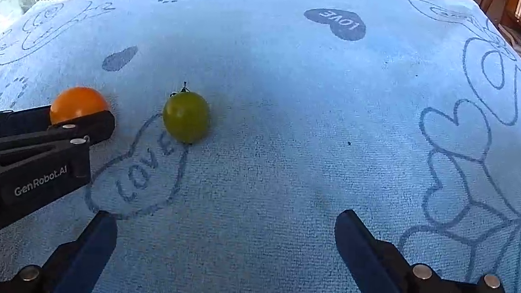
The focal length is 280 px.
The true width of the green fruit at (186,109) is 3.0 cm.
In camera coordinates, the green fruit at (186,109) has a depth of 15.9 cm.
The segment joining the blue towel at (388,103) and the green fruit at (186,109) has a length of 14.0 cm.
From the viewpoint of this photo, the blue towel at (388,103) is 17.6 cm away.
